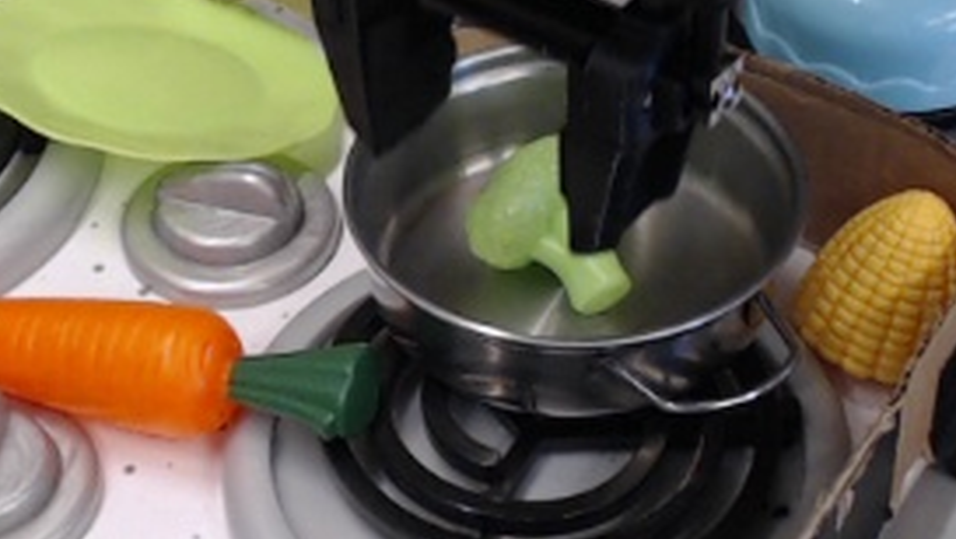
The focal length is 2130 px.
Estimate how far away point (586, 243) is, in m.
0.411
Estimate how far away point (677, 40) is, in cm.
38.2
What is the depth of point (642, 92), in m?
0.380
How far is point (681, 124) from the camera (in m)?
0.408
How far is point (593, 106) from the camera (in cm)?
38.5
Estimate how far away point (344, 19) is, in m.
0.419
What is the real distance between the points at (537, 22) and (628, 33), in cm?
2.2
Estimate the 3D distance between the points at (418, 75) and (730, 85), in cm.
8.2
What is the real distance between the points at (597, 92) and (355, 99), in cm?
6.8
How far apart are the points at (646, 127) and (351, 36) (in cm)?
6.7
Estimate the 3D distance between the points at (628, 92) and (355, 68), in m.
0.070
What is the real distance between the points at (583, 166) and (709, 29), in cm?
3.8
